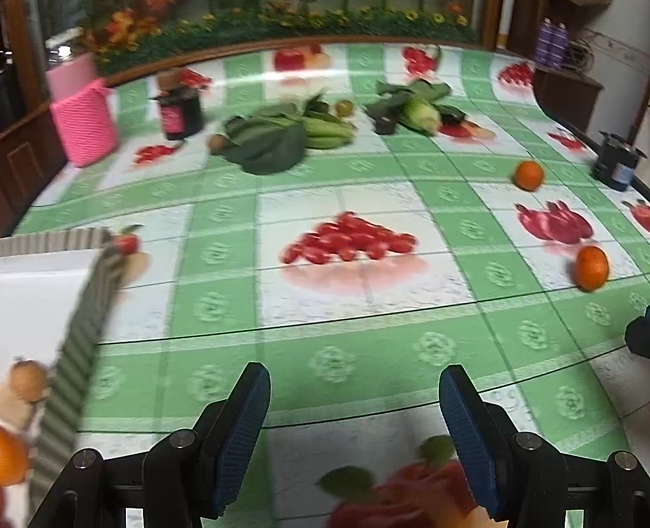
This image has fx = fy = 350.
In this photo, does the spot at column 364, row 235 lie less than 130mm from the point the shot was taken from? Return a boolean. false
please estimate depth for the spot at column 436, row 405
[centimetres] 16.2cm from the camera.
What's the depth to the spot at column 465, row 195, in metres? I'd say 0.298m.
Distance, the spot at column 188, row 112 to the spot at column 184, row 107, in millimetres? Close to 9mm.
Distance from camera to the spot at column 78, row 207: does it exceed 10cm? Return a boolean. true
